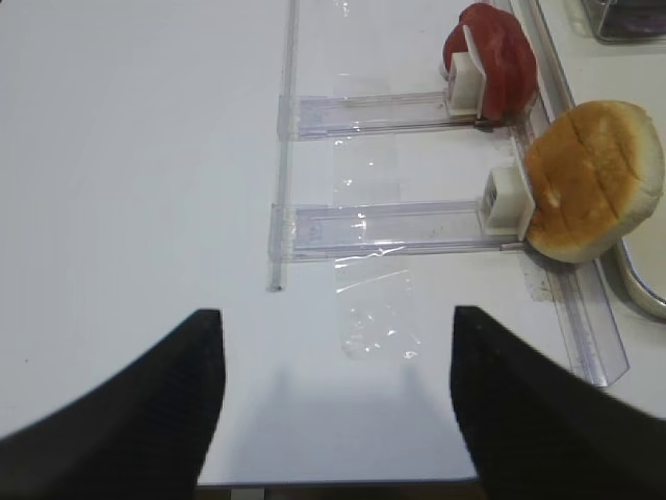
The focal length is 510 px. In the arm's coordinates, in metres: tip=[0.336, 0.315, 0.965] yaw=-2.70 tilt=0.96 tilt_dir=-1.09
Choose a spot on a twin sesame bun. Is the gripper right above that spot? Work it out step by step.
Twin sesame bun: pixel (595, 167)
Where the gripper would land: (351, 459)
Gap right in the picture ≈ 0.122 m
Gap up in the picture ≈ 0.115 m
Picture right, in the arm's axes = (cos(yaw), sin(yaw)) = (cos(-2.70), sin(-2.70)) = (-0.904, -0.427)
Picture up, in the arm's axes = (-sin(yaw), cos(yaw)) = (0.427, -0.904)
Move = gap right × picture right + gap up × picture up = 0.122 × (-0.904, -0.427) + 0.115 × (0.427, -0.904) = (-0.061, -0.156) m
Target = tip + move = (0.336, 0.315) + (-0.061, -0.156) = (0.275, 0.159) m
Length of the move = √((-0.061)² + (-0.156)²) = 0.168 m
Lined up (within 0.02 m)? 0.168 ≥ 0.02, so no
